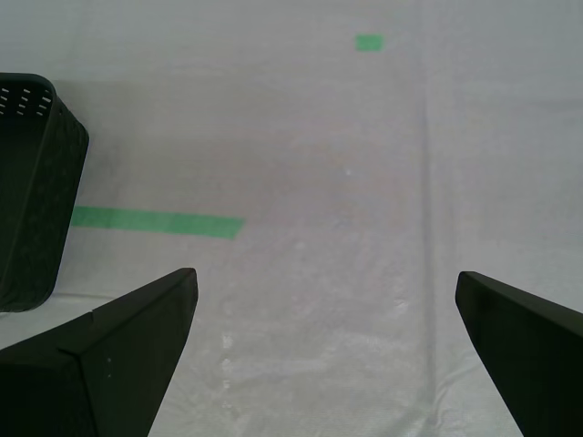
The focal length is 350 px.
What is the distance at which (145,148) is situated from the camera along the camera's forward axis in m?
0.333

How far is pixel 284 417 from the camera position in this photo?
26.7cm

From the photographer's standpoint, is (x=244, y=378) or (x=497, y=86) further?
(x=497, y=86)

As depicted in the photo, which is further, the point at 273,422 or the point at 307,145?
the point at 307,145

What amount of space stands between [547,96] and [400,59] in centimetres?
15.0

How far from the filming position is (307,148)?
0.333 metres

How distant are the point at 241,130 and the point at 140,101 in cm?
10.8

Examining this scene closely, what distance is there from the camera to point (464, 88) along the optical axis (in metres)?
0.351

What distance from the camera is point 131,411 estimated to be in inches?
2.87

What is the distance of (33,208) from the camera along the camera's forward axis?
0.262m

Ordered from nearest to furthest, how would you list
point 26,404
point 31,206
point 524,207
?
point 26,404, point 31,206, point 524,207

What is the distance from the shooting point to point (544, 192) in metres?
0.319

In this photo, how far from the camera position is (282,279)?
29.7 cm

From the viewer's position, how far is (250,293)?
0.964ft

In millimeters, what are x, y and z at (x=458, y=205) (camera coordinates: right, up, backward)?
(145, 14, -316)

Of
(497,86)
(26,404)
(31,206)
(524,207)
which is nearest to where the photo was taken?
(26,404)

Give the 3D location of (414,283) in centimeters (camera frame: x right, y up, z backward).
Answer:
(9.8, -5.3, -29.6)

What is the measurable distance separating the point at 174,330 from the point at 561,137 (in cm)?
39.1

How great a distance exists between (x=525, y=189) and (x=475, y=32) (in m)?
0.181

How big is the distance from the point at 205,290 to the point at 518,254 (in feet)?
0.887

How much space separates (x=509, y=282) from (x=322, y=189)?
0.584 feet

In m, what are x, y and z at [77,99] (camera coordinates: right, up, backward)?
(-0.220, 0.121, -0.349)

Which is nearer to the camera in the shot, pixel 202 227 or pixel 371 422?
pixel 371 422
